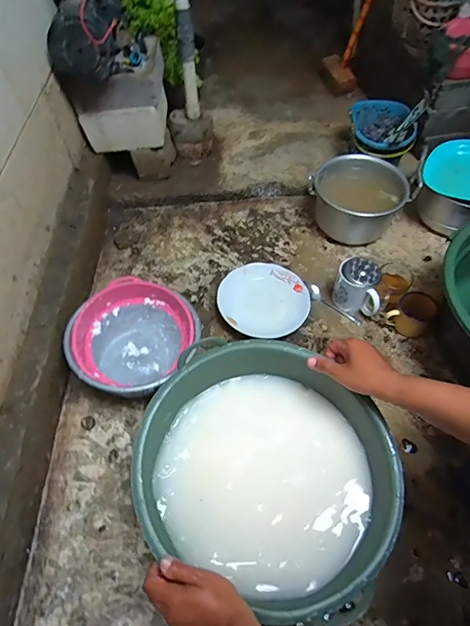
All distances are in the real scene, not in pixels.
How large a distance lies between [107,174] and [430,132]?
0.865m

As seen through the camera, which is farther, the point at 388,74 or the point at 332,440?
the point at 388,74

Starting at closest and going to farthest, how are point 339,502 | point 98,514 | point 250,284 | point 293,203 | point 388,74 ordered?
point 339,502
point 98,514
point 250,284
point 293,203
point 388,74

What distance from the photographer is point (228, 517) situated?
56.2 centimetres

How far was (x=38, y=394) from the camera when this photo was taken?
25.65 inches

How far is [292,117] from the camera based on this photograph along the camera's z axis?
132.5 cm

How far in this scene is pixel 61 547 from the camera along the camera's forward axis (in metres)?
0.619

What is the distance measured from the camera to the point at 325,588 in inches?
19.97

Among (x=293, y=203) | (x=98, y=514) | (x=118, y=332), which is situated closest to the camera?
(x=98, y=514)

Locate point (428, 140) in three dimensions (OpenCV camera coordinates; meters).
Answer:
(0.510, -0.455, 1.064)

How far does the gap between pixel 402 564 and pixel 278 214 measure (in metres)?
0.792

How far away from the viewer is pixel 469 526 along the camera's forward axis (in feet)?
2.115

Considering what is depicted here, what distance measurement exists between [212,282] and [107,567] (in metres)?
0.574

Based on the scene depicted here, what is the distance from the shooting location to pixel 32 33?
74.6 centimetres

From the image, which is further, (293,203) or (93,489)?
(293,203)

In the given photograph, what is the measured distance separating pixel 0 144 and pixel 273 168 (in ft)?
2.296

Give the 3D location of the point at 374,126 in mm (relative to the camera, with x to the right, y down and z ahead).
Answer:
(387, -518, 1117)

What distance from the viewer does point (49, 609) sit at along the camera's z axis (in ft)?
1.885

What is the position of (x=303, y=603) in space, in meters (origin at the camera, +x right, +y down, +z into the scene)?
(0.084, 0.357, 0.495)

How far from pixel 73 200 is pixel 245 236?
0.409 meters

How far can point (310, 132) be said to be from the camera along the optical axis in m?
1.260

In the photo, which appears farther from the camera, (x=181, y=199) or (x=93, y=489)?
(x=181, y=199)

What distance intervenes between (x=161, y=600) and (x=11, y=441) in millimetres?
308
